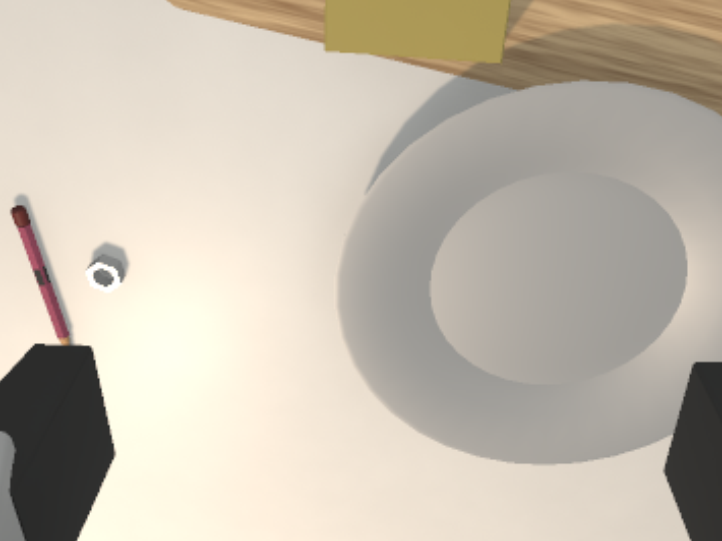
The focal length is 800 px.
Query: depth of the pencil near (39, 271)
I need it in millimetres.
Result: Around 413 mm.
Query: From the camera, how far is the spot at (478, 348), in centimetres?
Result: Around 42.6 cm.
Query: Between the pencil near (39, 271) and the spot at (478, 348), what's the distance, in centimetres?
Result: Around 23.2 cm.
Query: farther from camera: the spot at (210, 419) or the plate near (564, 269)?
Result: The spot at (210, 419).
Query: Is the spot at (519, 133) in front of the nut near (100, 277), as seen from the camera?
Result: Yes.
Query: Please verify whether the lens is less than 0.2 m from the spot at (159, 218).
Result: No.
